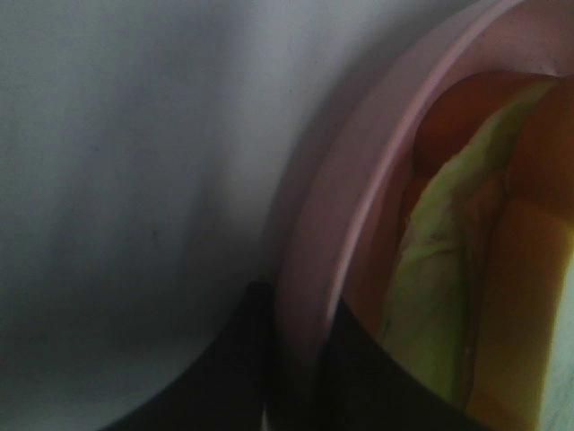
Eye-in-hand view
For this photo, is the spot at column 160, row 336 or the spot at column 2, row 360 closer to the camera? spot at column 2, row 360
For this photo, is the spot at column 324, row 196 or the spot at column 215, row 412 closer to the camera? spot at column 215, row 412
For this photo, is the spot at column 320, row 246 or the spot at column 183, row 390 closer to the camera? spot at column 183, row 390
Can you measure the spot at column 2, row 360 to the spot at column 324, row 196, in inches? A rough figure will do. Just the number. 3
